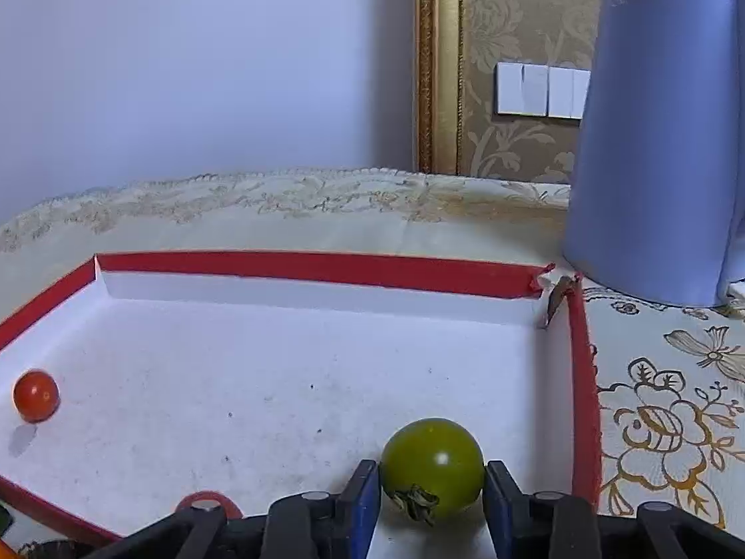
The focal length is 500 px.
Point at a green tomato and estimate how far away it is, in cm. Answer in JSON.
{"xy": [432, 468], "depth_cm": 13.1}
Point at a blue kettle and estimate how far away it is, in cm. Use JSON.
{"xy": [696, 135], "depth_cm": 24.9}
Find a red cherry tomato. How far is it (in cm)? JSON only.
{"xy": [36, 396], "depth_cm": 18.7}
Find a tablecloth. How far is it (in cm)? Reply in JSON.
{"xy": [736, 443], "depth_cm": 19.4}
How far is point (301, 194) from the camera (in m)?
0.50
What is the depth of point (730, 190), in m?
0.26
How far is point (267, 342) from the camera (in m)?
0.26
